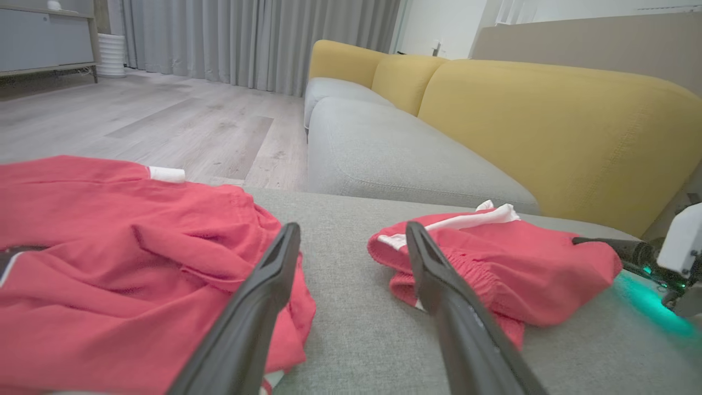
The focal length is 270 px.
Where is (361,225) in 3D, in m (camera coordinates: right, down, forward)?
(0.012, 0.018, 0.312)

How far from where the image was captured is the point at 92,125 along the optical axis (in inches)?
52.18

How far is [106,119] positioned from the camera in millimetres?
1427

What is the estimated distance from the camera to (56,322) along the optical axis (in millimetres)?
107

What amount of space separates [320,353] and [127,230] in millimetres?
131

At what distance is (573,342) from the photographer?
21.3cm

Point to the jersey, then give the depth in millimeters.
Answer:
(110, 253), 136 millimeters

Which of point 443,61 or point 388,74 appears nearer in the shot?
point 443,61

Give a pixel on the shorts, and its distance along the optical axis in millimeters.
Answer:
(526, 263), 189 millimeters

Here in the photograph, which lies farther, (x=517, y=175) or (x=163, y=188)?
(x=517, y=175)

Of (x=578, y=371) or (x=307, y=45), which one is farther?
(x=307, y=45)

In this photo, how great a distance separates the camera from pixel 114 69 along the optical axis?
2.248m

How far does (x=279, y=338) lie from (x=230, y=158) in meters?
1.339

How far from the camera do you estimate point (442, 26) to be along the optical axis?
6.531 feet

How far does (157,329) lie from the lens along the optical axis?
0.123m

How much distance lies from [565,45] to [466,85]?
40.4 cm

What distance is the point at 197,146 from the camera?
4.485 ft

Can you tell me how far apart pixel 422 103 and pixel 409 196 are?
115.4 centimetres

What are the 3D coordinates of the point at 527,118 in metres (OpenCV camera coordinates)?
(0.543, -0.282, 0.814)
